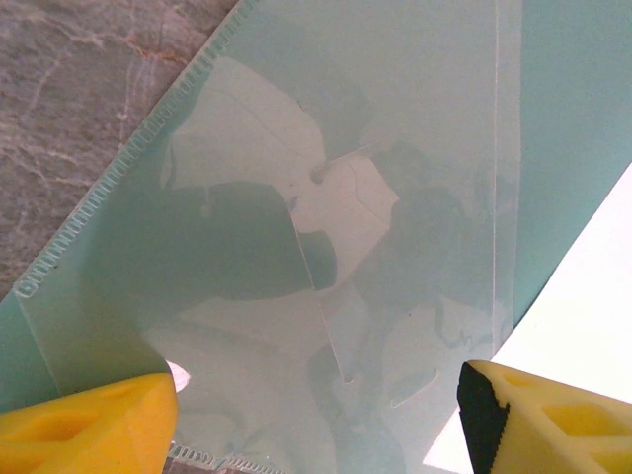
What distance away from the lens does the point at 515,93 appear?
4.52 inches

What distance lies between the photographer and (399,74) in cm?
9.5

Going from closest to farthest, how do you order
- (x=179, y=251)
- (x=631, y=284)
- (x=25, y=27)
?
1. (x=25, y=27)
2. (x=179, y=251)
3. (x=631, y=284)

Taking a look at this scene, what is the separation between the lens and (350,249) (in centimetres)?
10.6

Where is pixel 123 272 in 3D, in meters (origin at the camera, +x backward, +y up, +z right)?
(-0.081, -0.007, -0.039)

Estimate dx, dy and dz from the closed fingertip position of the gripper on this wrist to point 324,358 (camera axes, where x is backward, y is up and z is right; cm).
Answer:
(-2.2, -0.1, 0.3)

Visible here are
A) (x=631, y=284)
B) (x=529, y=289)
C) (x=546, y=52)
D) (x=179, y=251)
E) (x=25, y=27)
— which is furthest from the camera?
(x=631, y=284)

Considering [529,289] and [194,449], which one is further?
[529,289]

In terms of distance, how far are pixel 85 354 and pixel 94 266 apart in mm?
21

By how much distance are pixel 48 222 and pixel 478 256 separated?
0.122 meters

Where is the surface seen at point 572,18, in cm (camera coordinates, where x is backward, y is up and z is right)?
(-11.5, 6.6, 7.8)

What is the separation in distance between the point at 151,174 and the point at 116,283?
2.4 cm

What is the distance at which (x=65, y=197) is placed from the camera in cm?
7.2

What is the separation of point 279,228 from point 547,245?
11.3 cm

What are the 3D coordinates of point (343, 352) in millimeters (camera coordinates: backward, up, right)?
(-118, -35, 10)

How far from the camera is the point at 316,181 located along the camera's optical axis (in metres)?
0.095

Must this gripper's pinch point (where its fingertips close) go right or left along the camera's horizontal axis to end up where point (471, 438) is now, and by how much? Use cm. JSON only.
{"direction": "right", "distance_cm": 3.5}

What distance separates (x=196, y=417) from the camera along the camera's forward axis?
10.1 centimetres

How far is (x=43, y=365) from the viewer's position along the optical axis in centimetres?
8.0

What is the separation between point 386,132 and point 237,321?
61 mm

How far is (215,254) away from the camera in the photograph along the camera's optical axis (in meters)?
0.089

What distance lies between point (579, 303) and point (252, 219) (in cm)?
16.4

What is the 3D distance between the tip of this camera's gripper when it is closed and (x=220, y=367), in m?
0.025

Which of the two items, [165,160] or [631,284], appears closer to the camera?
[165,160]

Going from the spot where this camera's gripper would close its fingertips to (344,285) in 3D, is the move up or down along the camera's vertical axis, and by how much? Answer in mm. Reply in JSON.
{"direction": "up", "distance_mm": 21}

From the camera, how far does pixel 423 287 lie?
125 millimetres

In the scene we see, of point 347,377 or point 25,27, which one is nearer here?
point 25,27
